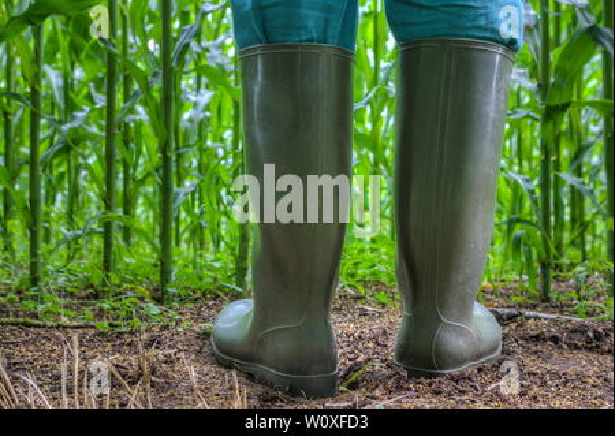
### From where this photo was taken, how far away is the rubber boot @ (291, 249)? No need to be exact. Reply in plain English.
About 92 centimeters.

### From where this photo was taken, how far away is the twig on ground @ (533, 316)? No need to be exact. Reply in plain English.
About 122 centimeters.

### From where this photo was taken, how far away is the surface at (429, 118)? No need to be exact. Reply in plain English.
About 94 centimeters.

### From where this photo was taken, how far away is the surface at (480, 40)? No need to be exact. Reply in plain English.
About 93 centimeters.

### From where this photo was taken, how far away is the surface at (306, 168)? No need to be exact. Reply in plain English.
About 91 centimeters.

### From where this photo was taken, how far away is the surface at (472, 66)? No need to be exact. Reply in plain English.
About 93 centimeters.

